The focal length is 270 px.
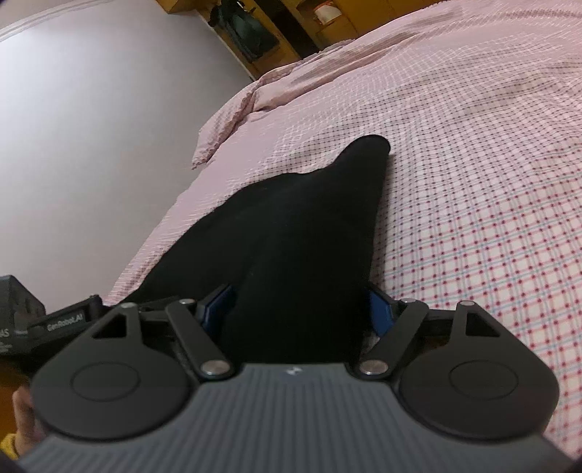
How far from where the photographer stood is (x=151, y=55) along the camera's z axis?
1.904 metres

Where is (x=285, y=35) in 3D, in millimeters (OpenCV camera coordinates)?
(-106, -2107, 2441)

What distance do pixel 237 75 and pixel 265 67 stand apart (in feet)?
1.142

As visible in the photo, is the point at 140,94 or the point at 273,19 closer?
the point at 140,94

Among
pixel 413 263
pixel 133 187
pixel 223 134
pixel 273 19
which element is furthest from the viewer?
pixel 273 19

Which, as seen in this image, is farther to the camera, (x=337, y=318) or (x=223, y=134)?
(x=223, y=134)

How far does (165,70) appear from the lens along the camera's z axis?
2.013m

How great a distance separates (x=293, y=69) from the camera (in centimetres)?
92.0

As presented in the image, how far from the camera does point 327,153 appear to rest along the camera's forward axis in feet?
1.000

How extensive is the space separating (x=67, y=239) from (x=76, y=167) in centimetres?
47.4

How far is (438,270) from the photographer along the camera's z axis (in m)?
0.117

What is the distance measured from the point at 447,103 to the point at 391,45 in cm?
55.6

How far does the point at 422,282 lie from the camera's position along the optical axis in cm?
11.8

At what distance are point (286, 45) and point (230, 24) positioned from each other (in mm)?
707

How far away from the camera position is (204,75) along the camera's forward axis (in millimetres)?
2412

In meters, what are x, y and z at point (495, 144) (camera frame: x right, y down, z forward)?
(0.138, -0.057, 0.142)

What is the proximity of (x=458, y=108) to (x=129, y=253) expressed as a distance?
1.814 m

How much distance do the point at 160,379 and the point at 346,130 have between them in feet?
1.030

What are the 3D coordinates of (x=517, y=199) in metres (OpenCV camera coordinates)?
(0.117, -0.015, 0.107)

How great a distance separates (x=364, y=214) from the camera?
146mm

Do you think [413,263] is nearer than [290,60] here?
Yes

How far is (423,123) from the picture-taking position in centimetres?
22.1

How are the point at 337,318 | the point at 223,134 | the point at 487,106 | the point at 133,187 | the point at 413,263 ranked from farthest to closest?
the point at 133,187, the point at 223,134, the point at 487,106, the point at 413,263, the point at 337,318
